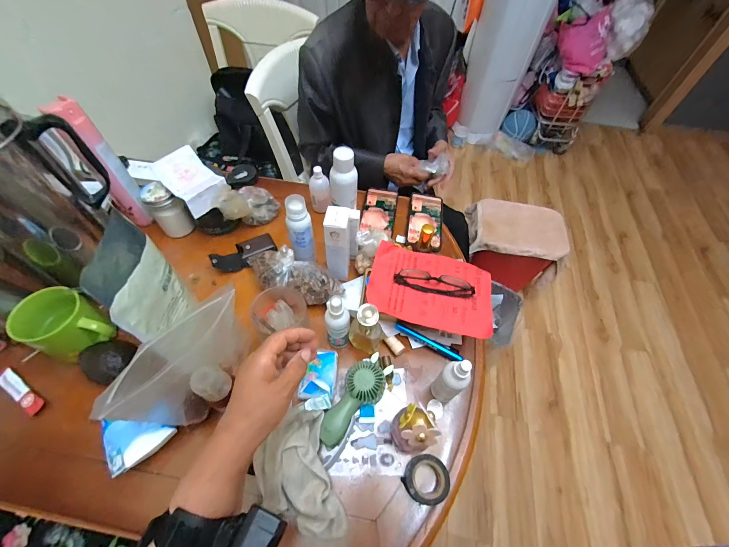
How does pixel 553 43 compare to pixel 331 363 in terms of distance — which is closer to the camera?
pixel 331 363

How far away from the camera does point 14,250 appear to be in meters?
0.45

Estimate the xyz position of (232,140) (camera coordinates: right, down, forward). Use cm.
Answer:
(-53.1, -53.4, 123.8)

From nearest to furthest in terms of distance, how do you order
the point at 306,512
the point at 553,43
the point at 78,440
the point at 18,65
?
the point at 306,512 < the point at 78,440 < the point at 18,65 < the point at 553,43

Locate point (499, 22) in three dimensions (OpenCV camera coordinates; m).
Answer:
(0.720, -1.337, 1.641)

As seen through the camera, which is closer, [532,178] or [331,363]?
[331,363]

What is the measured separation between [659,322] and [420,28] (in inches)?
63.66

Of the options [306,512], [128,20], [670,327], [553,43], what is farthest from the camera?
[553,43]

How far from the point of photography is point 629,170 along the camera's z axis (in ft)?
6.58

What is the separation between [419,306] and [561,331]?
1.18 m

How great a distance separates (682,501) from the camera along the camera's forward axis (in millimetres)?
1019

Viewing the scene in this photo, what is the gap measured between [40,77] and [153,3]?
42.0 centimetres

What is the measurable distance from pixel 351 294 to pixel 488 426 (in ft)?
2.94

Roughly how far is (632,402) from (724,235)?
47.51 inches

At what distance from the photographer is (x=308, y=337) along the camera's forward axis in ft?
1.17

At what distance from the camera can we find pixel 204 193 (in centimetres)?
55.9

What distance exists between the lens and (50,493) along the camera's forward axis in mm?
411

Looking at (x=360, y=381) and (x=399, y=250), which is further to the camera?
(x=399, y=250)

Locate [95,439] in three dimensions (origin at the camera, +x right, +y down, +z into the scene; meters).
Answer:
(-0.397, 0.245, 0.453)

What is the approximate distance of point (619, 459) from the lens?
3.602ft

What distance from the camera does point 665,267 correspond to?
5.201ft

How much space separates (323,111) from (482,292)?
2.048 feet

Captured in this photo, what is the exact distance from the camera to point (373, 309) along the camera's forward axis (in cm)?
44.4
